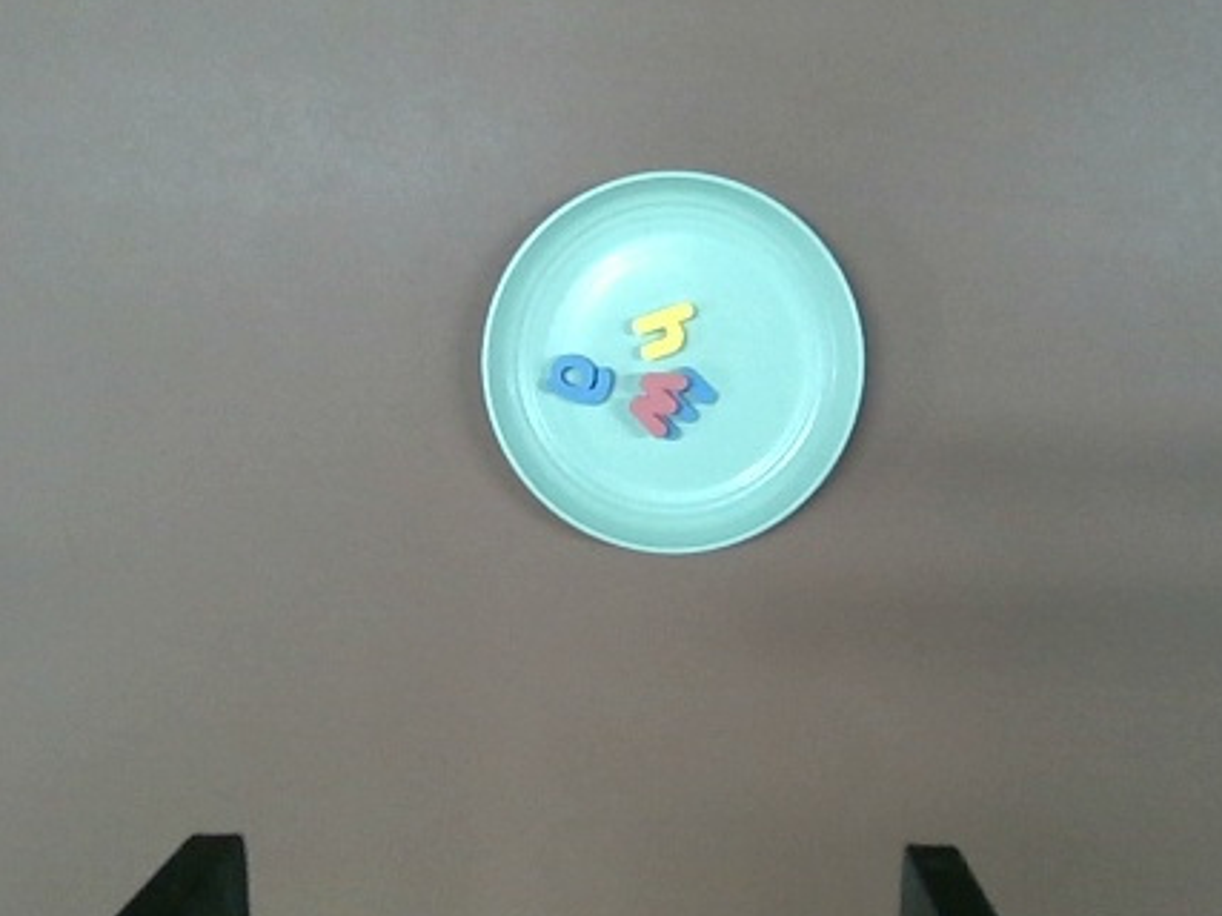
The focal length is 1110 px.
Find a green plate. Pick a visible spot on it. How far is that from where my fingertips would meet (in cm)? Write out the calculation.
Where the fingertips would meet: pixel (577, 898), depth ≈ 16.4 cm
Green plate: pixel (691, 468), depth ≈ 61.1 cm
Forward = object depth - fingertip depth = 61.1 - 16.4 = 44.7 cm
Right of the fingertips ≈ 3.4 cm
Down from the fingertips ≈ -6.8 cm
Distance = √(forward² + right² + down²) = √(44.7² + 3.4² + (-6.8)²) = 45.3 cm
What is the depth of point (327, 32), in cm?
57.7
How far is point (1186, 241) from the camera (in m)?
0.588
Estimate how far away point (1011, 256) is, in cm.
59.1
